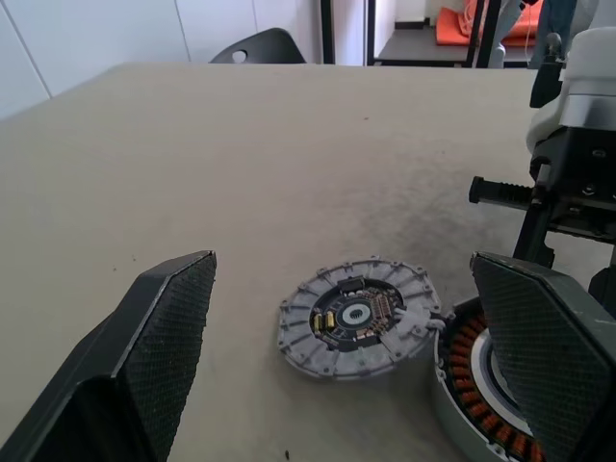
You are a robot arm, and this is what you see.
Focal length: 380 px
the lid at [357, 317] depth ... 19.8 cm.
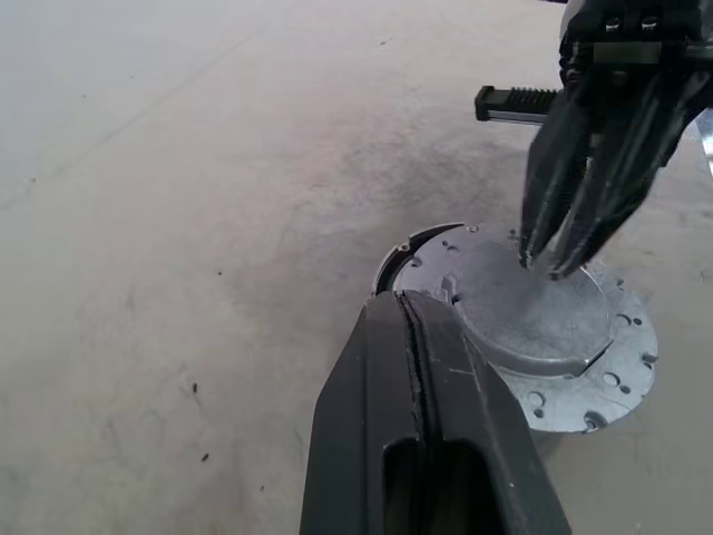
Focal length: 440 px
the lid at [546, 334] depth ... 13.6 cm.
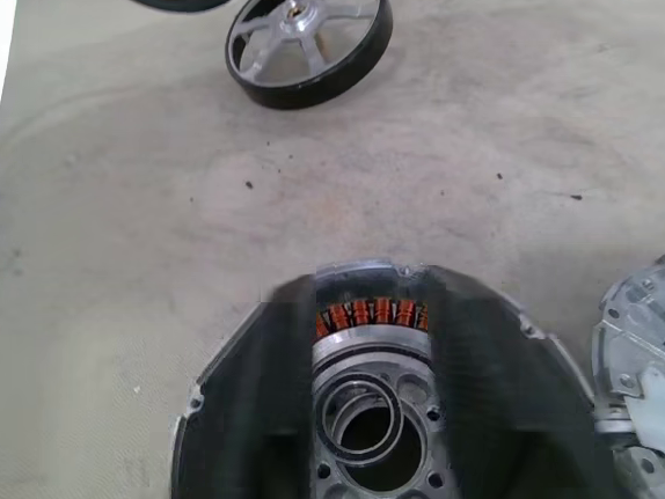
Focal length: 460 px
the spoked rotor at [302, 30] depth ... 19.9 cm.
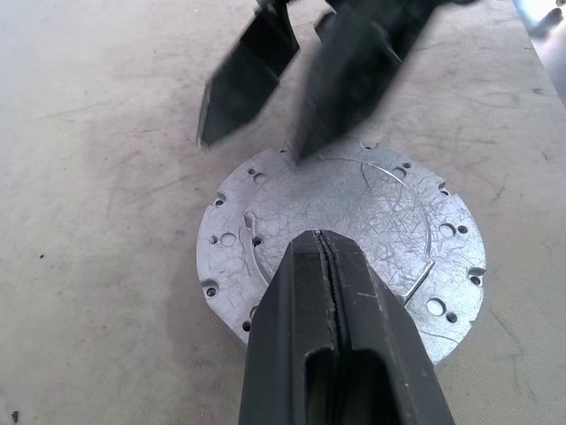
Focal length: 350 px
the lid at [355, 226] depth ... 11.9 cm.
